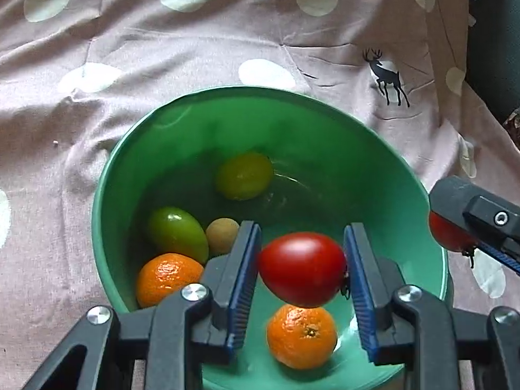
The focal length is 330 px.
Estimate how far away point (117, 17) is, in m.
0.323
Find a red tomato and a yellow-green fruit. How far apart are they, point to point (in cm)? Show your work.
Red tomato: pixel (303, 269), depth ≈ 9.9 cm
Yellow-green fruit: pixel (244, 176), depth ≈ 23.3 cm
Difference in the image plane ≈ 4.8 cm
Depth difference = 23.3 − 9.9 = 13.4 cm
Total distance = √(difference in the image plane² + depth difference²) = √(4.8² + 13.4²) = 14.2 cm
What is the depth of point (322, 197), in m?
0.264
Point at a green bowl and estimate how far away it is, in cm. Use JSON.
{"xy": [389, 169], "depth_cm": 23.1}
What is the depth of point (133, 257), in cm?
16.8
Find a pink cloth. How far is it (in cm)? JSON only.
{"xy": [198, 37], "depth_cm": 36.7}
